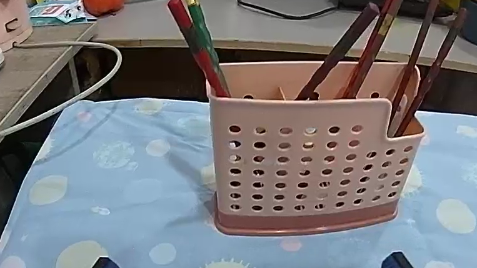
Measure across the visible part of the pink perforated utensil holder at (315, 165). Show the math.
Real span: about 16.0 cm
Edge pixels: (314, 61), (320, 232)
Span in the image = sqrt((320 - 314)^2 + (232 - 61)^2) = 171 px
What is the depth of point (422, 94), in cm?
32.7
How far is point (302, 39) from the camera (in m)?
0.647
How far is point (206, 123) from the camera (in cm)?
49.5
